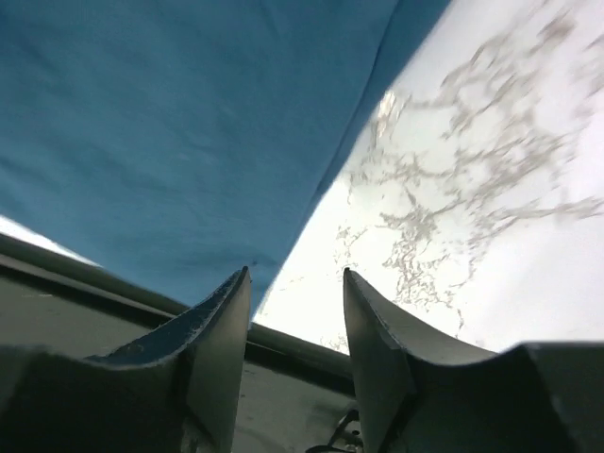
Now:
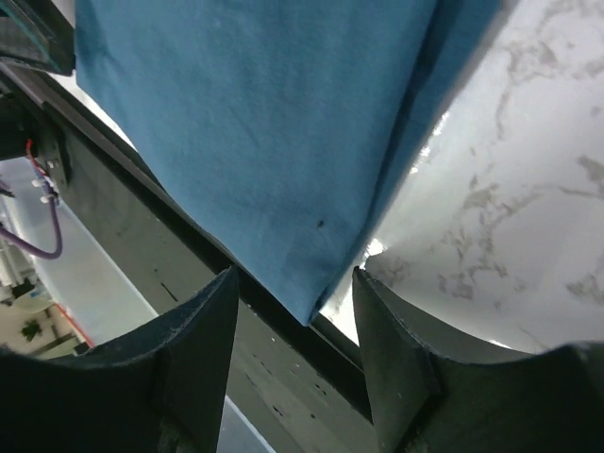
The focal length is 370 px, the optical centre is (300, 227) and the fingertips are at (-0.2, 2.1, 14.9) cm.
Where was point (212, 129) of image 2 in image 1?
[166, 218]
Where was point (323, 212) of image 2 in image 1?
[255, 257]
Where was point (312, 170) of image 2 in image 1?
[245, 233]
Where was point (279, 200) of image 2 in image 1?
[221, 255]
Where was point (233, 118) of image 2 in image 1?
[187, 209]
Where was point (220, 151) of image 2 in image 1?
[171, 231]
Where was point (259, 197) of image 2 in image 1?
[204, 256]
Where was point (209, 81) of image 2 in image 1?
[165, 187]
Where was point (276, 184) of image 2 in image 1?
[217, 245]
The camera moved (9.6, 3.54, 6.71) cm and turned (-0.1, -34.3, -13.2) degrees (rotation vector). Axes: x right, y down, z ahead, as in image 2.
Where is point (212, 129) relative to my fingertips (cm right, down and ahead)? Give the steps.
In image 1: (166, 218)
Lens distortion: small
Without the rotation = (166, 218) rotated by (0.1, 34.3, 13.2) degrees = (399, 214)
Disparity in x = 399 − 212 = 187 px
Pixels from centre = 399 − 300 = 99 px
Depth = (focal length × move right − pixels from centre × move ahead) / disparity = (370 × 9.6 − 99 × 6.71) / 187 = (3552 − 664.29) / 187 = 2887.71 / 187 = 15.4 cm
Right of the camera = (x − centre x) × depth / focal length = (212 − 300) × 15.4 / 370 = -3.7 cm
Down from the camera = (y − centre y) × depth / focal length = (129 − 227) × 15.4 / 370 = -4.1 cm
Offset = (right, down, depth) − fingertips = (-3.7, -4.1, 15.4) − (-0.2, 2.1, 14.9) = (-3.5, -6.2, 0.5) cm
Would the fingertips close on that exact spot? no
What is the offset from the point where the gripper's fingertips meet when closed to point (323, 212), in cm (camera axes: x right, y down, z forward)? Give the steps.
In image 1: (255, 257)
Lens distortion: small
Without the rotation = (255, 257) rotated by (0.1, 34.3, 13.2) degrees = (482, 275)
Disparity in x = 482 − 323 = 159 px
Pixels from centre = 482 − 300 = 182 px
Depth = (focal length × move right − pixels from centre × move ahead) / disparity = (370 × 9.6 − 182 × 6.71) / 159 = (3552 − 1221.22) / 159 = 2330.78 / 159 = 14.7 cm
Right of the camera = (x − centre x) × depth / focal length = (323 − 300) × 14.7 / 370 = 0.9 cm
Down from the camera = (y − centre y) × depth / focal length = (212 − 227) × 14.7 / 370 = -0.6 cm
Offset = (right, down, depth) − fingertips = (0.9, -0.6, 14.7) − (-0.2, 2.1, 14.9) = (1.1, -2.7, -0.2) cm
Would the fingertips close on that exact spot? no
